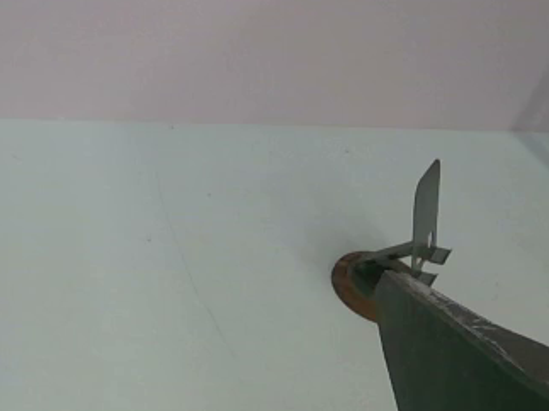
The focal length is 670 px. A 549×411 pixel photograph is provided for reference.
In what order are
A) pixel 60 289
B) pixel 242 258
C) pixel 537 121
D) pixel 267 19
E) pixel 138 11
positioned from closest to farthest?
pixel 60 289, pixel 242 258, pixel 138 11, pixel 267 19, pixel 537 121

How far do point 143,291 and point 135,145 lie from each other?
227mm

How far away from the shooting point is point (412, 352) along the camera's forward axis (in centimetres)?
13.1

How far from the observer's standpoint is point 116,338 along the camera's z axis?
0.521 m

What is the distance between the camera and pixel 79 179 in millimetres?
668

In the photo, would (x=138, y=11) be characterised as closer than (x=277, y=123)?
Yes

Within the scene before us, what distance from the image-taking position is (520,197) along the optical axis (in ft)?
2.765

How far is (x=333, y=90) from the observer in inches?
33.18

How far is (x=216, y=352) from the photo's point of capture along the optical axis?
1.759ft

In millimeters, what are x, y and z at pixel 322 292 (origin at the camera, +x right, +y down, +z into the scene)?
(42, 80, 623)

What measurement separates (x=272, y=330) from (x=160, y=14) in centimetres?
36.1

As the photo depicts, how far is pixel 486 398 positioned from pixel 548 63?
0.915 metres

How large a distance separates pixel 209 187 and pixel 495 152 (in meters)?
0.425

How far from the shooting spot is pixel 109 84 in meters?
0.735

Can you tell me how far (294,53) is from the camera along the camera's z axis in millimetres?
790

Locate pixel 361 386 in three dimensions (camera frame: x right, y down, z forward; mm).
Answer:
(68, 145, 548)

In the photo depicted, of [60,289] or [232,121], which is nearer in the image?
[60,289]

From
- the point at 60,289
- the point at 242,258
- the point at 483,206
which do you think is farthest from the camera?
the point at 483,206

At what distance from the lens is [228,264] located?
0.623 metres

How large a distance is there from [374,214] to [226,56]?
24.5 centimetres

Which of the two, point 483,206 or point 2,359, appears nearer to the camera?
point 2,359

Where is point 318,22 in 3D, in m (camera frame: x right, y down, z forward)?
(0.049, -0.211, 0.774)

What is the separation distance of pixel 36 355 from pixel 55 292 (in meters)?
0.067
